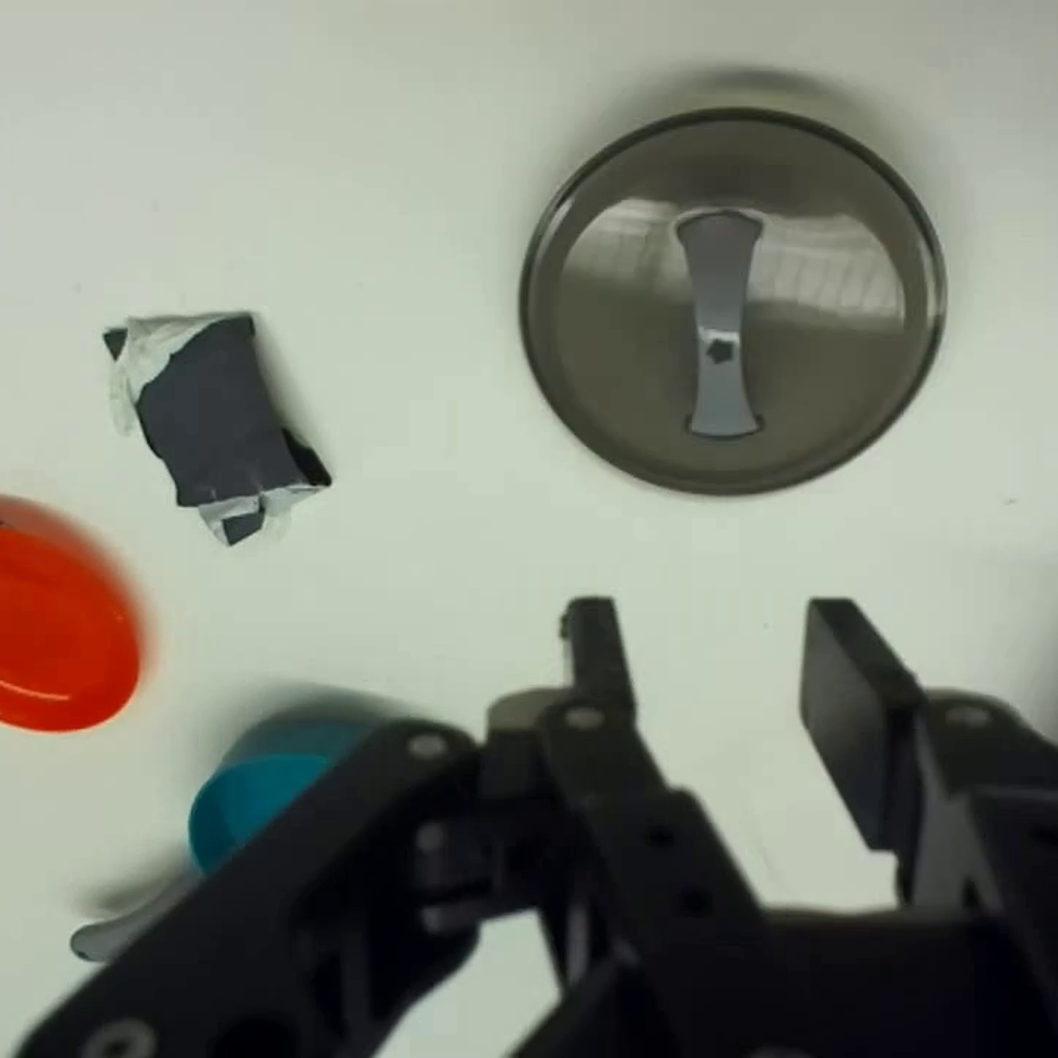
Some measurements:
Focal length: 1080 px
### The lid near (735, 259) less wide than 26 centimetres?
Yes

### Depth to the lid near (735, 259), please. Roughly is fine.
Estimated at 29 centimetres.

